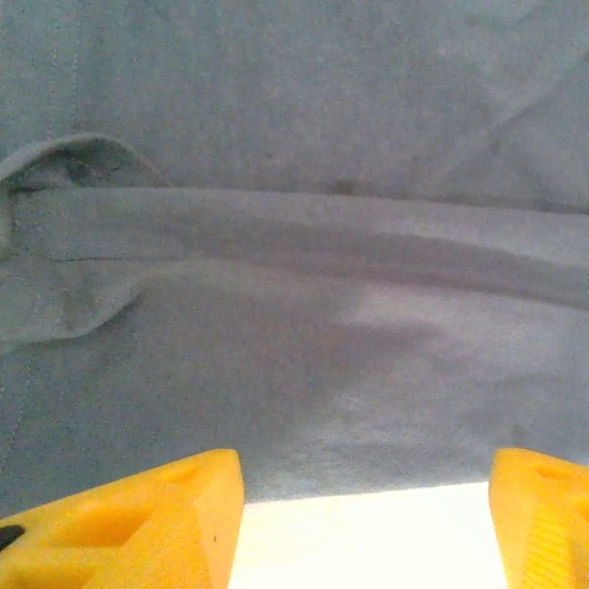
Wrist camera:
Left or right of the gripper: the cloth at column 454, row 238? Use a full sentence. From the hand's current position, the cloth at column 454, row 238 is to the right.
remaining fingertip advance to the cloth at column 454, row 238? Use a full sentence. The cloth at column 454, row 238 lies ahead of the gripper tips, along the gripper axis, by 12.7cm.
